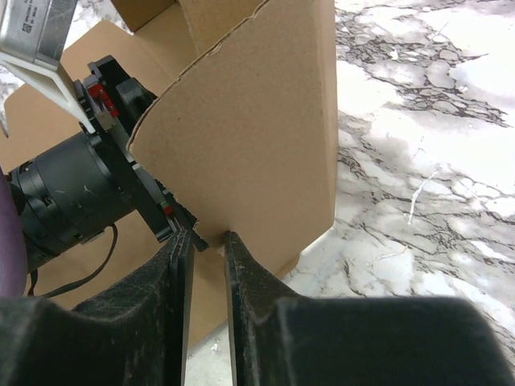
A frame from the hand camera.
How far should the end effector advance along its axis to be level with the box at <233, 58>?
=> Around 1.1 centimeters.
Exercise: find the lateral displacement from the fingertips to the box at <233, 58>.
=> Right: 0.9 centimeters.
